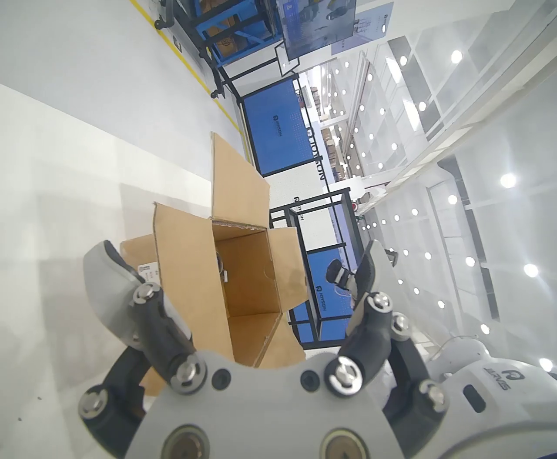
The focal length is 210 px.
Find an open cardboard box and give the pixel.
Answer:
[187, 269]

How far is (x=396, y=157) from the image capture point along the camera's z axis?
15.704ft

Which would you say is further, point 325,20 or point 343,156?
point 343,156

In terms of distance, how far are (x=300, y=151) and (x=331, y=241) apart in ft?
4.840

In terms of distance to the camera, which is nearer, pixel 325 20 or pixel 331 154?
pixel 325 20

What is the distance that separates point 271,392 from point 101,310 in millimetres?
71

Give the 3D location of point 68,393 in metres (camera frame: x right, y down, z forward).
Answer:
(-0.214, 0.173, 0.201)

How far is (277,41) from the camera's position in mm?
2464

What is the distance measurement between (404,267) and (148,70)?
629.9 cm

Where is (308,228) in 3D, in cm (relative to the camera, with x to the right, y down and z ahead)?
(63.2, -6.4, 313.3)

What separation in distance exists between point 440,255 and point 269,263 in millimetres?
5447

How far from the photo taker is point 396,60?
3.903m

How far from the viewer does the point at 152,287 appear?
80 mm

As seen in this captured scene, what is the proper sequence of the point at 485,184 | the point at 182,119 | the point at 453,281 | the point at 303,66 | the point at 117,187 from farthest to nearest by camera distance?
1. the point at 453,281
2. the point at 485,184
3. the point at 303,66
4. the point at 182,119
5. the point at 117,187

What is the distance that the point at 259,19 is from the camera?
199.0cm

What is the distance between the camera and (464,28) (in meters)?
2.862

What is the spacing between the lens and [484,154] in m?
3.466

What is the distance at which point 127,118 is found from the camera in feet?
3.758
